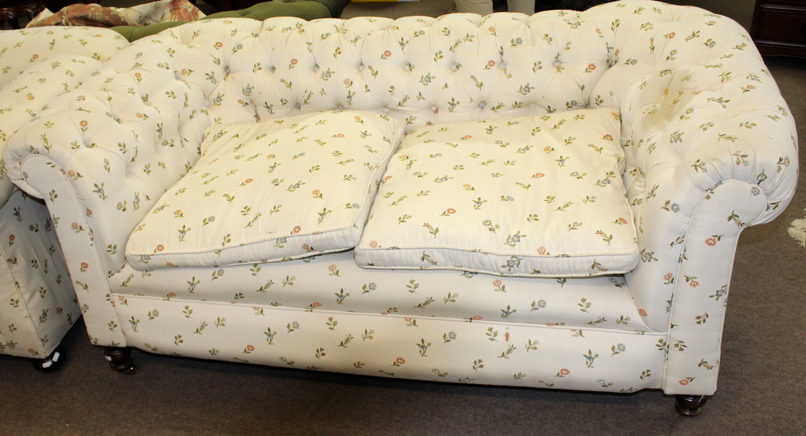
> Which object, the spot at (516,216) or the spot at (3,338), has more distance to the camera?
the spot at (3,338)
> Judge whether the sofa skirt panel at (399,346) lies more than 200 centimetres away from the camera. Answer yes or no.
no
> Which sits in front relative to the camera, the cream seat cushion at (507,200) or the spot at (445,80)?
the cream seat cushion at (507,200)
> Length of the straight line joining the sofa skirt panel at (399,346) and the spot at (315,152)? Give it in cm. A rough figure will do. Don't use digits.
fifty-three centimetres
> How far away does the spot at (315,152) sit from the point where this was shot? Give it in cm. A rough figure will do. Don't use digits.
one hundred eighty-three centimetres
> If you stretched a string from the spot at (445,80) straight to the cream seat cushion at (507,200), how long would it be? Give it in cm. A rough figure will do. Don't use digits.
fifty-three centimetres
